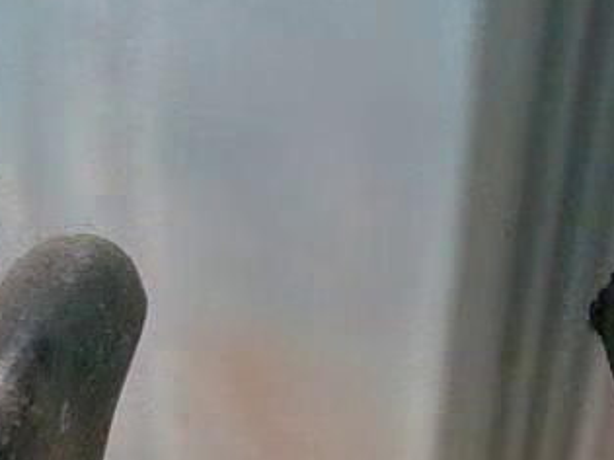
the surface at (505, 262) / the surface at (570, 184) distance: 1.4 centimetres
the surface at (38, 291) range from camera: 8.1 centimetres
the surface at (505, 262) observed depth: 10.6 centimetres
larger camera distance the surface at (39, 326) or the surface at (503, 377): the surface at (503, 377)
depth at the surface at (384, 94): 10.7 centimetres
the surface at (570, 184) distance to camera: 9.8 centimetres
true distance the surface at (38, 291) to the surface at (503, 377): 6.6 centimetres
